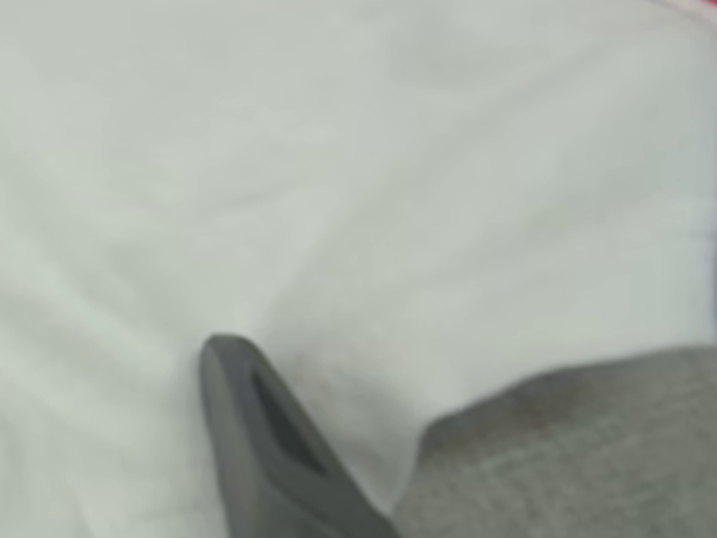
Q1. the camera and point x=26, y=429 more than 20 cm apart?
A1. No

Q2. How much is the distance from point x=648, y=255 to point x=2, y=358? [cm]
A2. 8.2 cm

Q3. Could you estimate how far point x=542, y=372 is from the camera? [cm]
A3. 11.1 cm

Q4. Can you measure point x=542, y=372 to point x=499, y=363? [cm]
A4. 0.5 cm

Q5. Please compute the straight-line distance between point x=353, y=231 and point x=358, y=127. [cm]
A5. 1.8 cm

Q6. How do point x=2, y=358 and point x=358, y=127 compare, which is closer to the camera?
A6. Point x=2, y=358

